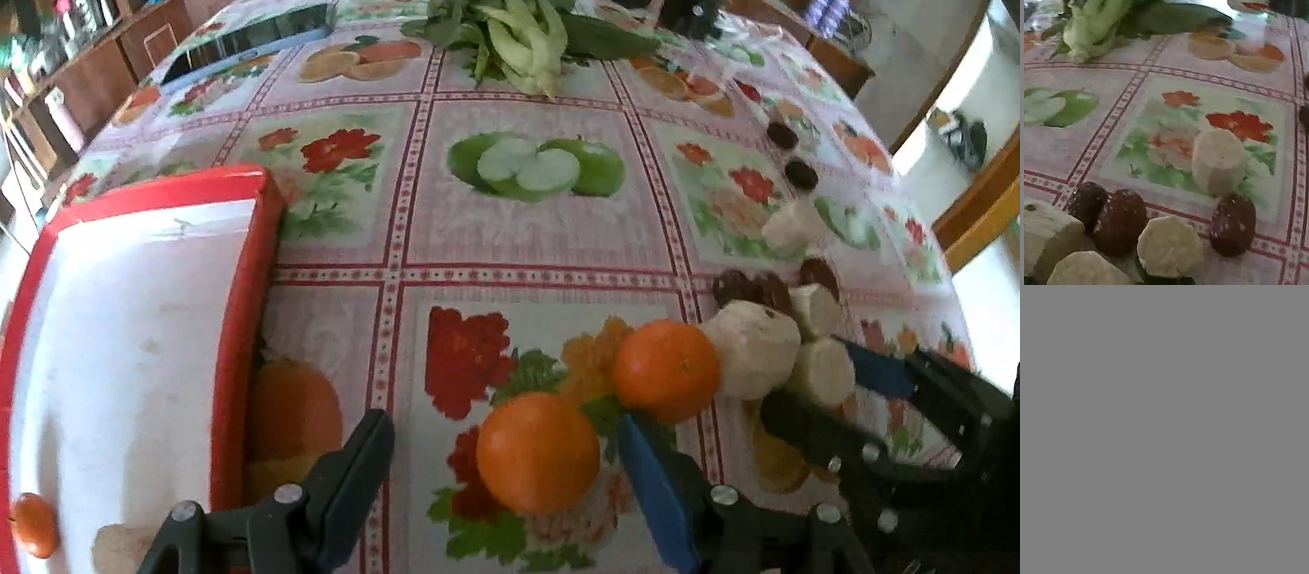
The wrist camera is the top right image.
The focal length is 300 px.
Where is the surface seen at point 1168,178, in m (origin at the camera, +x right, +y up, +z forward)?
(0.001, -0.019, 0.160)

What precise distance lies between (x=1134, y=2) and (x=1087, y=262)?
278mm

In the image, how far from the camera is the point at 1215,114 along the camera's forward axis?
0.197m

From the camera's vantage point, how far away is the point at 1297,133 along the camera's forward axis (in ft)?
0.605

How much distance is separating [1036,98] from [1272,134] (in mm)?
174

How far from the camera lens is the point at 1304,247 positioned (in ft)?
0.427

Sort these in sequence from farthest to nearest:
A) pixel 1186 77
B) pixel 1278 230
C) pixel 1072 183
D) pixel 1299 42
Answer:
1. pixel 1299 42
2. pixel 1186 77
3. pixel 1072 183
4. pixel 1278 230

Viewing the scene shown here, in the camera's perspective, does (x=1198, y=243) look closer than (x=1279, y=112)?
Yes

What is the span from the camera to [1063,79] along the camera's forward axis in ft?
0.780

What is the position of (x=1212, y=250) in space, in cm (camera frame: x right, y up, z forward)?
(2.3, -4.8, 13.1)

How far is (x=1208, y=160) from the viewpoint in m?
0.137

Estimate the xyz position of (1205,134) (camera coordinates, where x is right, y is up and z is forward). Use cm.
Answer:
(1.9, 0.4, 14.5)

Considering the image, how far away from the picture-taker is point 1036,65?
265 millimetres

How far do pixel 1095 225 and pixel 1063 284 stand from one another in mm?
38

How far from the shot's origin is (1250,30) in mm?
292

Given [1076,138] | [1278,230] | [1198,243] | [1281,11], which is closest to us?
[1198,243]

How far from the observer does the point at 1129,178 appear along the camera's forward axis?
0.161 meters

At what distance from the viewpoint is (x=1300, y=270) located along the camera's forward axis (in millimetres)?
122

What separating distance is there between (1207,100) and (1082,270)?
0.146 m

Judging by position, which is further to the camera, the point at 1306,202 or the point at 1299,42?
the point at 1299,42

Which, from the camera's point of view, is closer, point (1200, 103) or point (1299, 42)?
point (1200, 103)

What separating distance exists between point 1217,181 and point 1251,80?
0.375 feet

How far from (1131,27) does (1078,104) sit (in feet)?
0.405
